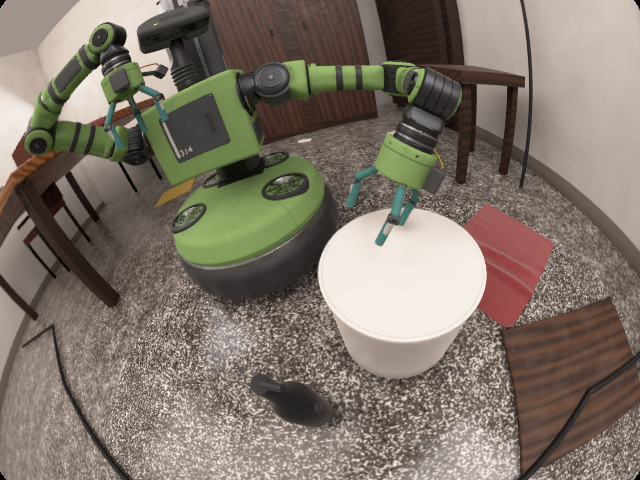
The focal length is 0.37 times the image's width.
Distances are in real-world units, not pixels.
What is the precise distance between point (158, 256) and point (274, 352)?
2.756ft

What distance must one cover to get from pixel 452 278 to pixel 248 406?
20.06 inches

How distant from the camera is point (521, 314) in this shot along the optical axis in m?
0.436

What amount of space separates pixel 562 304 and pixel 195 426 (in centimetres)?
102.5

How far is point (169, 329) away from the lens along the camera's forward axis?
651 millimetres

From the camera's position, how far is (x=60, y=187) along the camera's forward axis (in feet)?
4.934

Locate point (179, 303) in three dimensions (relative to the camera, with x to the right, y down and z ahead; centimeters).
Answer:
(-50.4, 22.8, 73.1)

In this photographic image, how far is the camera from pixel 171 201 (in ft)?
4.831

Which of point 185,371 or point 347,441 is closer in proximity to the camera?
point 347,441

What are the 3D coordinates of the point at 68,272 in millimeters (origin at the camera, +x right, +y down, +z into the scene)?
(-2192, 283, 1226)

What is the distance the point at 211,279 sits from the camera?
0.598 m

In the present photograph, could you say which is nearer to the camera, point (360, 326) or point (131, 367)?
point (360, 326)

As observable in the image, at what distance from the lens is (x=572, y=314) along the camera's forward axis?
354mm

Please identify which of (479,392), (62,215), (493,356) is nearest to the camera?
(479,392)

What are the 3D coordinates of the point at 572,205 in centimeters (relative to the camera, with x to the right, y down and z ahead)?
(111.5, -15.2, 61.6)

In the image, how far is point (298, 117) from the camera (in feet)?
5.578

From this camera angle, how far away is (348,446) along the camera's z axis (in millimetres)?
346

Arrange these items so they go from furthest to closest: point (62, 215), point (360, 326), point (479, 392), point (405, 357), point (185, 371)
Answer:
point (62, 215) → point (185, 371) → point (479, 392) → point (405, 357) → point (360, 326)

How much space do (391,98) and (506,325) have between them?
236.6cm

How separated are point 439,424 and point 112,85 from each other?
86.0 centimetres

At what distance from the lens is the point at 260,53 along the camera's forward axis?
4.332 ft

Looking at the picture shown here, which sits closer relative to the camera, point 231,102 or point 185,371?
point 231,102

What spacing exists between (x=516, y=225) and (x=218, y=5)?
218.6cm
